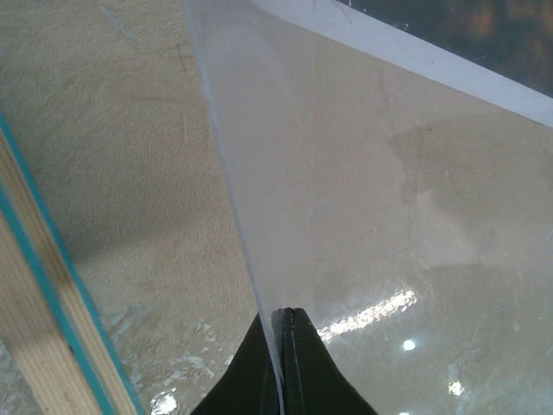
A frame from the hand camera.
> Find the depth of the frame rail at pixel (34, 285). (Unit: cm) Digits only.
10.0
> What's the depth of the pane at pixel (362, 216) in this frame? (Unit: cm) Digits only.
15.9
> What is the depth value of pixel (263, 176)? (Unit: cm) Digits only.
14.0
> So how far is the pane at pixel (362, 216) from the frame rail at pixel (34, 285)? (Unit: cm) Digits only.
12.9
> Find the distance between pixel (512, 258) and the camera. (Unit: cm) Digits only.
20.0
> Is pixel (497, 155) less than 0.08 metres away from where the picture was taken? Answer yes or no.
No.
